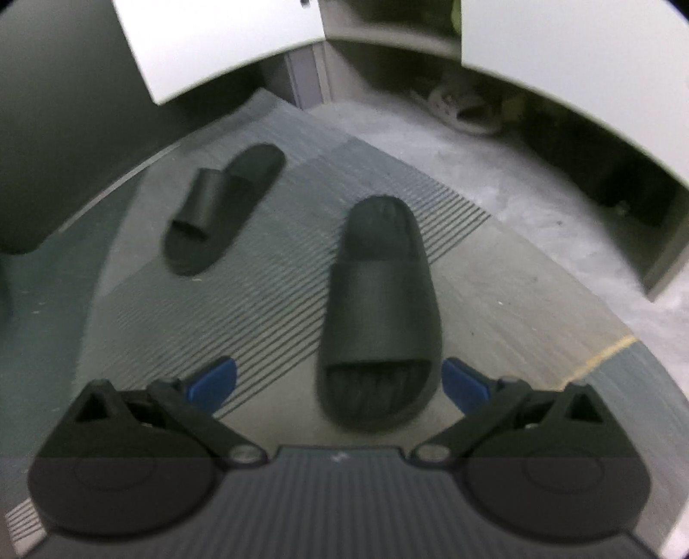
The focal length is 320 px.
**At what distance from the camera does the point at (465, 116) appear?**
The depth is 54.4cm.

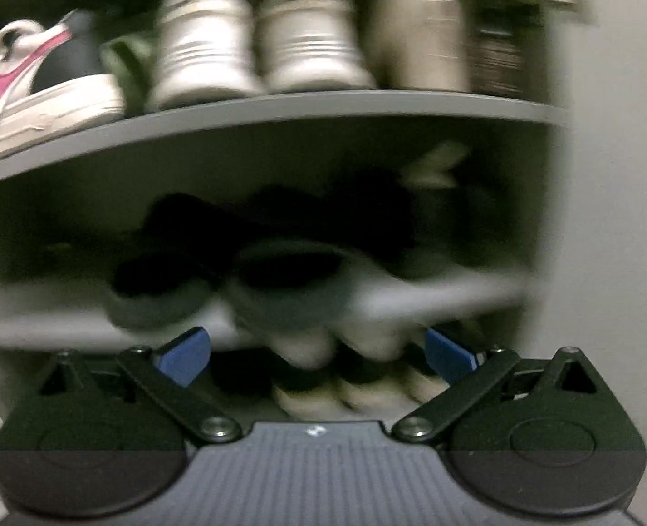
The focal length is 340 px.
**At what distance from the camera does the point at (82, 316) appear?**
The depth is 25.3cm.

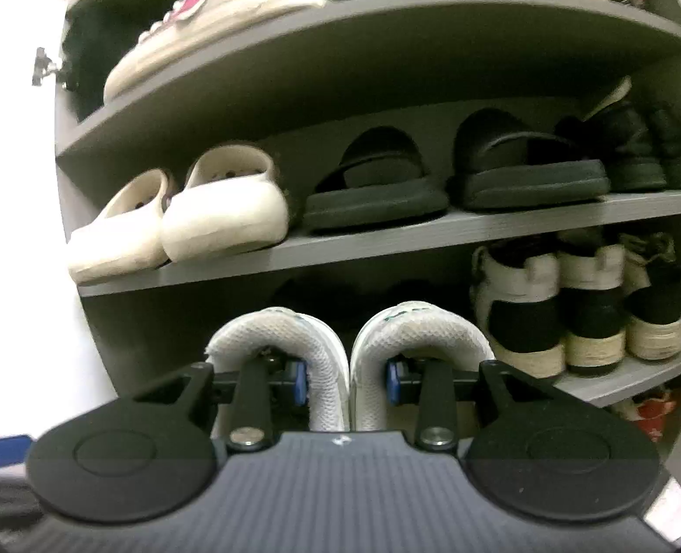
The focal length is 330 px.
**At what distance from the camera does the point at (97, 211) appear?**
The depth is 31.7cm.

